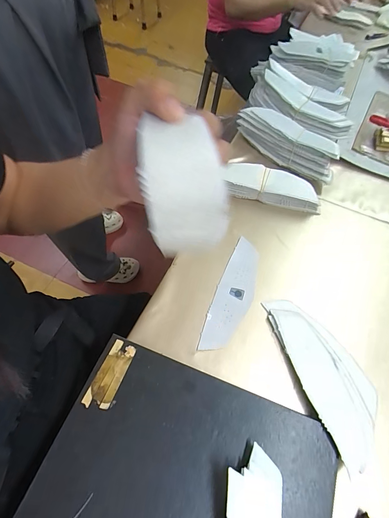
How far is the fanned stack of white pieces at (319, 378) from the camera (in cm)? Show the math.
Edge pixels: (272, 300), (365, 471)
Physical size: about 26.3 cm
Size in pixels = sqrt((365 - 272)^2 + (471 - 300)^2) = 195 px
Focal length: about 290 px
Distance from the camera = focal length * physical size / size in pixels = 290 * 26.3 / 195 = 39.1 cm
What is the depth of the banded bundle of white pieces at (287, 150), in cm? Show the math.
Edge pixels: (236, 117), (331, 167)
Physical size: about 22.0 cm
Size in pixels = sqrt((331 - 236)^2 + (167 - 117)^2) = 107 px
Distance from the camera = focal length * physical size / size in pixels = 290 * 22.0 / 107 = 59.6 cm
